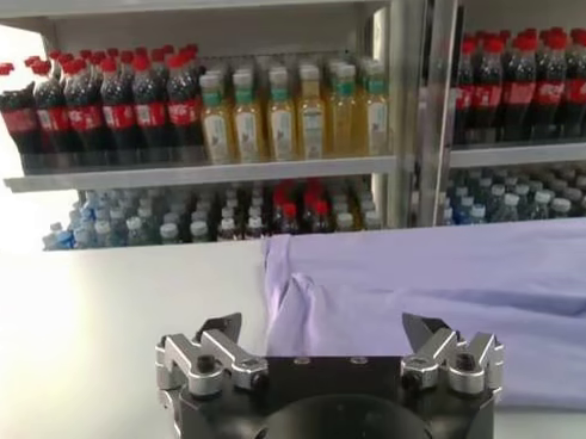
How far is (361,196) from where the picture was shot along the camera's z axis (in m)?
1.088

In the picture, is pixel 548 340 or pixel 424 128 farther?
pixel 424 128

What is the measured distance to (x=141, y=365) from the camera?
25.3cm

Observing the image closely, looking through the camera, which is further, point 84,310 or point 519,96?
point 519,96

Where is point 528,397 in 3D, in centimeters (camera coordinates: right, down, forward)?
(13.5, 10.2, 21.9)

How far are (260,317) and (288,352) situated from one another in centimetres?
4.0

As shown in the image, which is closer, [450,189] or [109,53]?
[109,53]

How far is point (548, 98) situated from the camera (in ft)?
2.900

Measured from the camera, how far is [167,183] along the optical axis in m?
0.915

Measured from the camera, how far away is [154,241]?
989mm

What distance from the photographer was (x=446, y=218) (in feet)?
3.207

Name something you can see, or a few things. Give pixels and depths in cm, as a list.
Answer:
- lavender shirt (537,298): 29.8 cm

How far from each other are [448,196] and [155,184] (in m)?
0.776

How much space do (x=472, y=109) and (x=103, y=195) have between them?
101.0 centimetres

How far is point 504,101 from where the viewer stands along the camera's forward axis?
0.899 meters

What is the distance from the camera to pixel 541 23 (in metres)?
1.134

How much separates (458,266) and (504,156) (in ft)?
2.254

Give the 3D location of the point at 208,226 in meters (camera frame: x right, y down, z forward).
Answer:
(-0.216, 0.017, 1.006)
